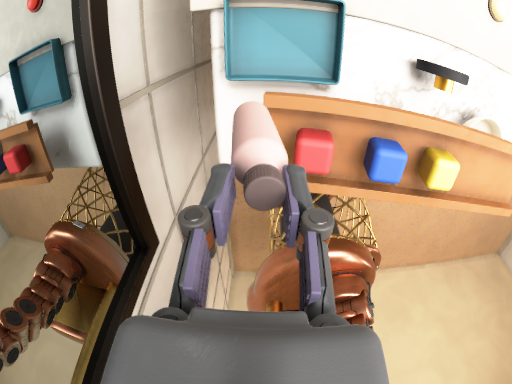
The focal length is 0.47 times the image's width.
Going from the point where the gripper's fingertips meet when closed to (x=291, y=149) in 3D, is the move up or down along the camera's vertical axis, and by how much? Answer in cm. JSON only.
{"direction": "up", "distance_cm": 6.6}

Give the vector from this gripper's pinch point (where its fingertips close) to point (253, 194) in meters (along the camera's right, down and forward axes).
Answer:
(-0.002, -0.001, -0.016)

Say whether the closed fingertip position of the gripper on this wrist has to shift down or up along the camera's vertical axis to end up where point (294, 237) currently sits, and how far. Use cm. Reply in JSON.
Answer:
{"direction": "down", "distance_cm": 2.0}

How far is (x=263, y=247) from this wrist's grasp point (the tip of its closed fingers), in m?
1.89

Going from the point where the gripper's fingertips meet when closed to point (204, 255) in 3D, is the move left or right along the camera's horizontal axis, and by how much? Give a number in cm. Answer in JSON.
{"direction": "left", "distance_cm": 2.2}

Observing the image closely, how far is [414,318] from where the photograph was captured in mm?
1646

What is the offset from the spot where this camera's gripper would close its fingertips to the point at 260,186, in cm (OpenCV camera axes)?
(0.1, -0.4, -1.8)

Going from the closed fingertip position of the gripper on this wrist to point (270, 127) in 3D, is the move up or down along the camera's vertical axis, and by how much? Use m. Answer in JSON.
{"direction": "up", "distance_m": 0.046}

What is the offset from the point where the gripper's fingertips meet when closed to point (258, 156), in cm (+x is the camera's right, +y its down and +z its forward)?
(0.0, -2.2, -0.3)

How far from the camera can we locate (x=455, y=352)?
4.154 feet

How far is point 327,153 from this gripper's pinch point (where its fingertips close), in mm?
189

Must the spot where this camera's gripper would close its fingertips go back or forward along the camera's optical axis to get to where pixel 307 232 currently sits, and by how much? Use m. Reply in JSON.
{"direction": "back", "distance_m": 0.040}

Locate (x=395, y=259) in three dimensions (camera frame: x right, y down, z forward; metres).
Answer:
(1.391, 0.673, 2.060)

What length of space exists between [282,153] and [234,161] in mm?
29

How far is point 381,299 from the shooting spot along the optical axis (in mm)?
1862

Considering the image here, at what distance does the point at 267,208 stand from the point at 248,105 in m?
0.12

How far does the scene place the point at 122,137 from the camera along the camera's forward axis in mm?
325

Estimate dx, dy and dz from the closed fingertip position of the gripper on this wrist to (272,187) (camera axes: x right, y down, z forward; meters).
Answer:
(0.007, -0.004, -0.017)

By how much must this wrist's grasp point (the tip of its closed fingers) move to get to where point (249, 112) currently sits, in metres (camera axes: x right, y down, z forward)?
(-0.006, -0.065, 0.048)

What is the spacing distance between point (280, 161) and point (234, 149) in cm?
2.9
